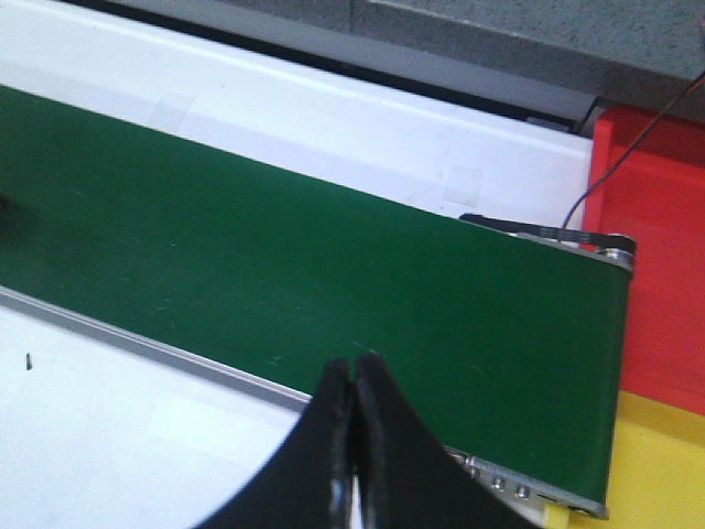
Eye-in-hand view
Prompt: From the tips of the fingers, how far is it to the adjoining yellow plastic tray near (x=657, y=478) in millimeters? Answer in a sentence.
Response: Distance from the claw tips to the adjoining yellow plastic tray near (x=657, y=478) is estimated at 336 mm.

Prompt: Am I, at my fingertips, closer than 300 mm to the red plastic tray near (x=652, y=201)? Reply YES or NO.
Response: NO

Prompt: Where does the green conveyor belt near (x=262, y=269) sit, left or right, with respect to the gripper? Answer in a sentence.
Response: From the hand's current position, the green conveyor belt near (x=262, y=269) is to the left.

